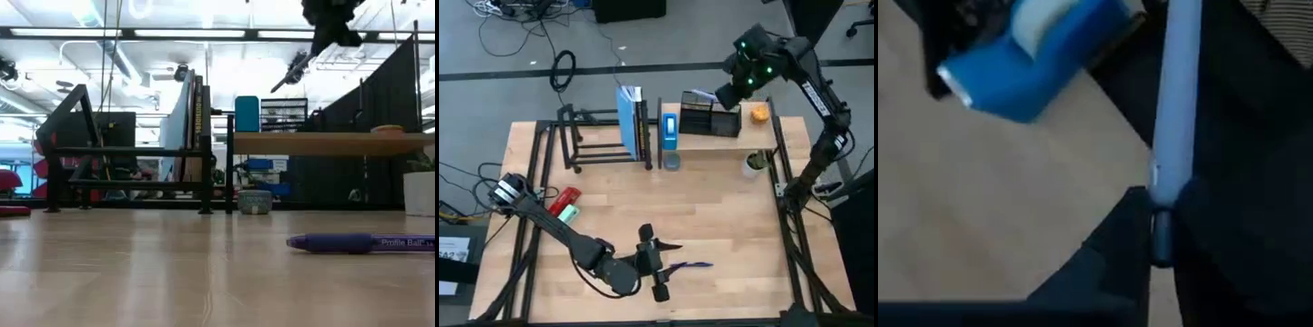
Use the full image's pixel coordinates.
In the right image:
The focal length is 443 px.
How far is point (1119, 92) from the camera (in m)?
0.301
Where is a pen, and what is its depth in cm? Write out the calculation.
Location: (1179, 57)
Edges: (1159, 79), (1198, 83)
Size in pixels = √((1198 − 1159)² + (83 − 79)²) = 39 px
Physical size ≈ 1.0 cm
Depth = focal length × physical size / size in pixels = 443 × 1.0 / 39 = 11.4 cm
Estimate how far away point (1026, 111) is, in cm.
33.0
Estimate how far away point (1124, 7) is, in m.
0.305
